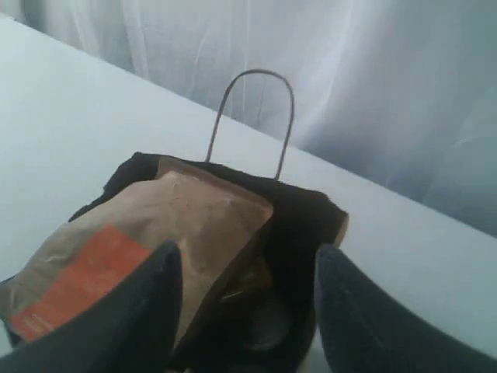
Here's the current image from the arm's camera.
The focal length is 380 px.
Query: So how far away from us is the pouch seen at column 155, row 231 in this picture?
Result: ~288 millimetres
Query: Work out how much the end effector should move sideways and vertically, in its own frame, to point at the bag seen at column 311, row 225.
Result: 61 millimetres right, 100 millimetres down
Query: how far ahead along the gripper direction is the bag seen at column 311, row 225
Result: ~211 millimetres
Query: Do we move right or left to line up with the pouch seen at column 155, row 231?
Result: Left
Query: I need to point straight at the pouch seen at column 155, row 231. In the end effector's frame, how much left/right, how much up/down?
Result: 67 millimetres left, 73 millimetres down
